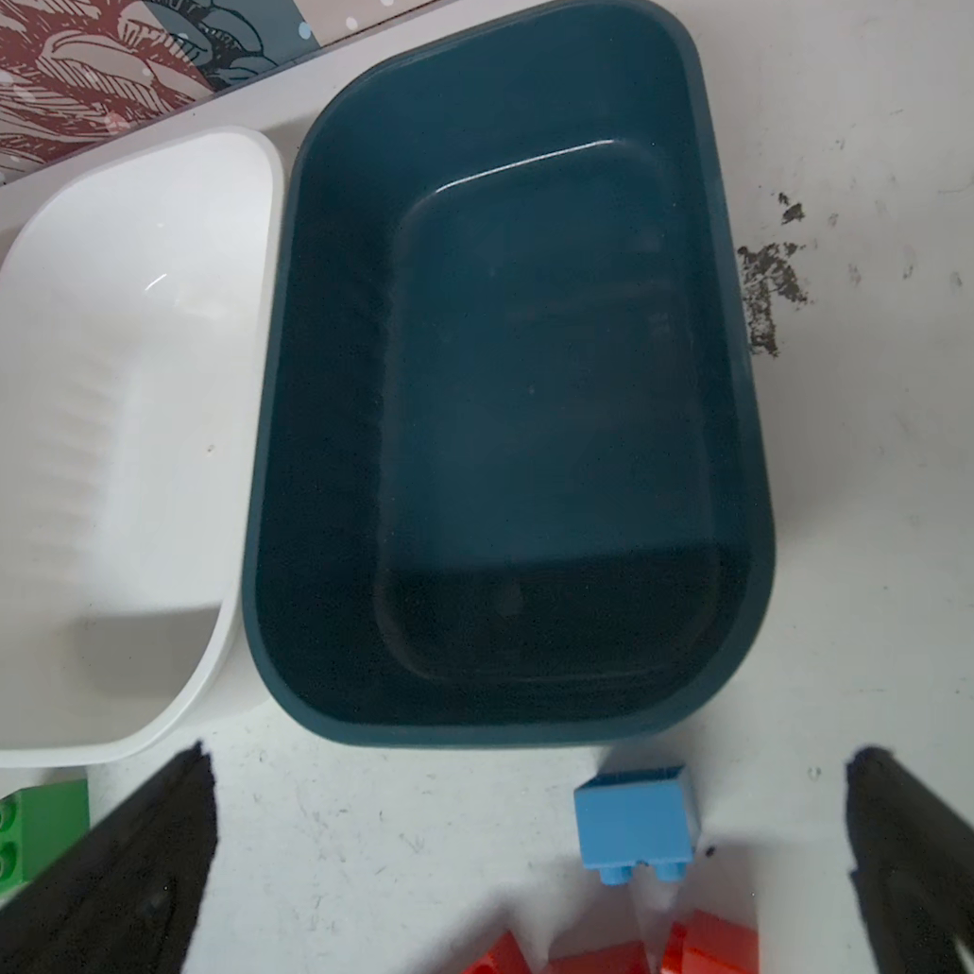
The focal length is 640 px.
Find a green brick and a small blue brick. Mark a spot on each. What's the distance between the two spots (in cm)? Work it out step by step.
Green brick: pixel (35, 830), depth ≈ 25.1 cm
Small blue brick: pixel (635, 816), depth ≈ 18.1 cm
Difference across the image ≈ 23.1 cm
Depth difference = 25.1 − 18.1 = 7.0 cm
Distance = √(difference across the image² + depth difference²) = √(23.1² + 7.0²) = 24.1 cm
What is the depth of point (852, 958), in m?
0.18
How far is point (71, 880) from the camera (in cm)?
6.8
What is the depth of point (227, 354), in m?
0.33
